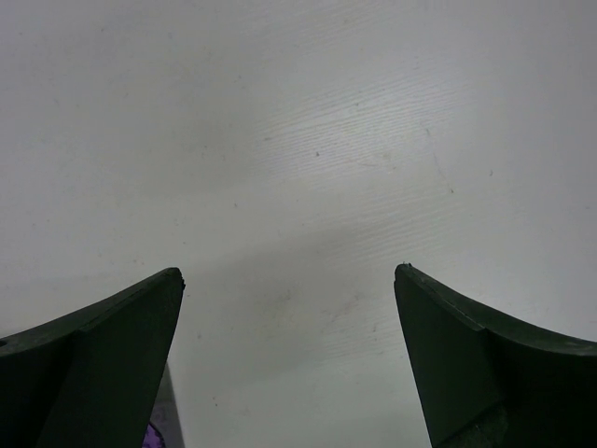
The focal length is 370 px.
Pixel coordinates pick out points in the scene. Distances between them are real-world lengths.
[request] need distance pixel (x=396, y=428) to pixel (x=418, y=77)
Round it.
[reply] Approximately 0.32 meters.
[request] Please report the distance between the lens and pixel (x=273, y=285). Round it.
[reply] I'd estimate 0.34 meters.
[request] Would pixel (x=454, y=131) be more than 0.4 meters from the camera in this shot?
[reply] no
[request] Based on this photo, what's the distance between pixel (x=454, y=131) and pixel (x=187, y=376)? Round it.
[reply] roughly 0.34 meters
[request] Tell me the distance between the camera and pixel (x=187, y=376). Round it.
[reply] I'd estimate 0.35 meters.
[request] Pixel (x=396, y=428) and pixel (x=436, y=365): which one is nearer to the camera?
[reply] Pixel (x=436, y=365) sits closer.
